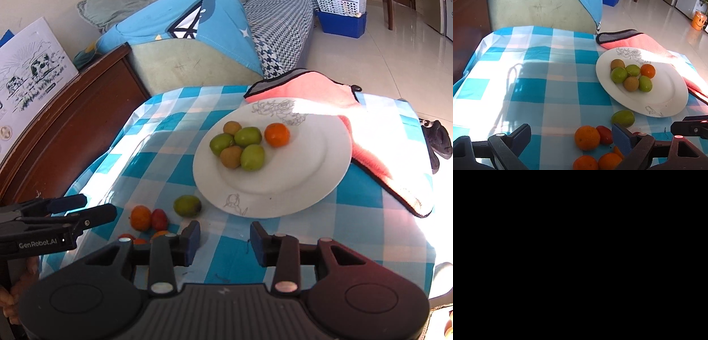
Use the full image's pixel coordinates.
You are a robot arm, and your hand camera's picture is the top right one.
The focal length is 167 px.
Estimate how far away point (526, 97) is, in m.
0.269
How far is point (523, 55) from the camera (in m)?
0.354
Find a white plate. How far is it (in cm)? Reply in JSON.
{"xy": [667, 92], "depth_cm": 29.8}
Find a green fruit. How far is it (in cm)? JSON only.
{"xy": [623, 118], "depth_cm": 23.1}
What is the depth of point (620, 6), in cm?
172.2
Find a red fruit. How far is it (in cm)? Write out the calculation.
Pixel: (604, 134)
Opposite edges: (602, 125), (607, 145)
Span in pixels = sqrt((607 - 602)^2 + (145 - 125)^2) = 21 px
Physical span: about 2.8 cm
Depth = focal length * physical span / span in pixels = 167 * 2.8 / 21 = 22.3 cm
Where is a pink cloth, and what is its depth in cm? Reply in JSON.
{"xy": [645, 43], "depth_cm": 40.0}
